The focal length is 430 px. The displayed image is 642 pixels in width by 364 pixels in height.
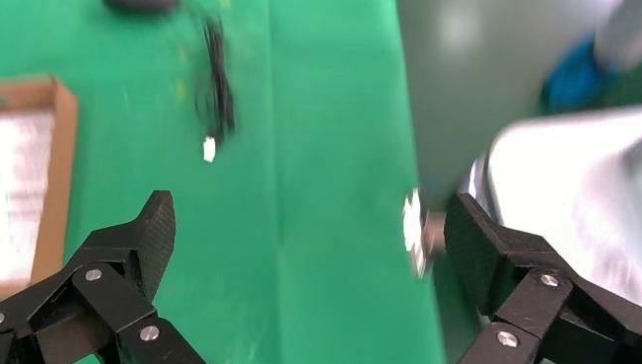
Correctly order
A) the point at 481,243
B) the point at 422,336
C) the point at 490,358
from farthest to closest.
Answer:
the point at 422,336, the point at 481,243, the point at 490,358

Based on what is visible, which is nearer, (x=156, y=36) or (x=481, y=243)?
(x=481, y=243)

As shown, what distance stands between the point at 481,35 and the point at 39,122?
1.775 ft

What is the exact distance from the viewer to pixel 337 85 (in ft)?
1.652

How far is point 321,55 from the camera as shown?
1.701 feet

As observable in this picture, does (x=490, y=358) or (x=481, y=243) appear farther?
(x=481, y=243)

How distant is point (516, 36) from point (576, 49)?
66mm

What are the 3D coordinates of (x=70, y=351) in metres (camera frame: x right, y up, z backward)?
(-0.060, -0.041, -0.098)

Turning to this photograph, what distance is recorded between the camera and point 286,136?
480mm

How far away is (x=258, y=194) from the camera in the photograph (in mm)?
456

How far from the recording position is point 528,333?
92mm

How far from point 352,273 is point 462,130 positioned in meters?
0.205

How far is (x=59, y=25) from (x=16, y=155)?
195 mm

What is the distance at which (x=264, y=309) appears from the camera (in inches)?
16.27

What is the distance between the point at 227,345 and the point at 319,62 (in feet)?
1.086

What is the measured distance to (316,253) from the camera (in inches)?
17.06

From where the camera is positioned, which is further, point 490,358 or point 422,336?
point 422,336

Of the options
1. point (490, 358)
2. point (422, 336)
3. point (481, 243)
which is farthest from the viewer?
point (422, 336)

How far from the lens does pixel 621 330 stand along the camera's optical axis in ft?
0.323

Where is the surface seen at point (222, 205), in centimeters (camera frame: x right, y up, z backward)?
(-10.6, -2.5, -45.2)

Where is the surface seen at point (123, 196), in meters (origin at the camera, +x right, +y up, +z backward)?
(-0.218, -0.016, -0.458)

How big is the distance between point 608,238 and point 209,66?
0.461m

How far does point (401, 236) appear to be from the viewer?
44.1 centimetres
